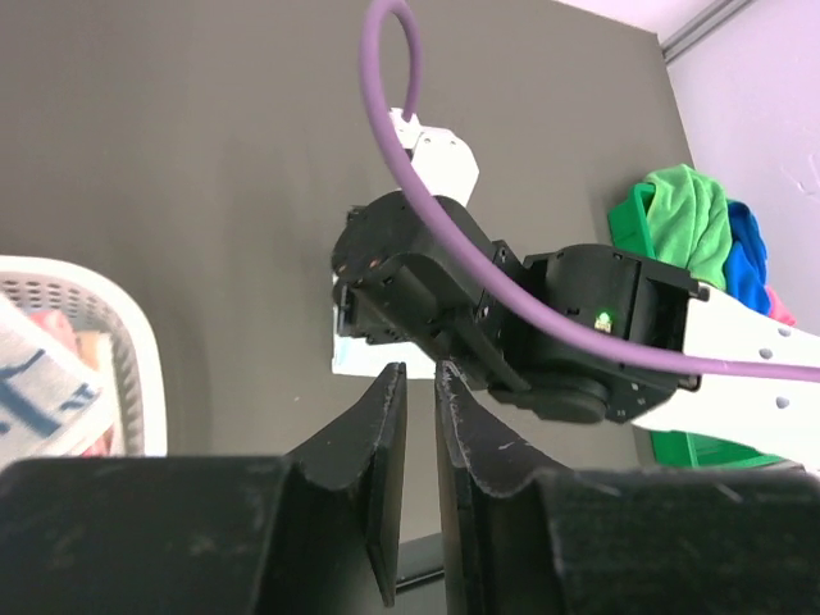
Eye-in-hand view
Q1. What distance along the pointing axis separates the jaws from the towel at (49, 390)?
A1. 64 mm

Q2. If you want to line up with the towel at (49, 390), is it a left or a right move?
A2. left

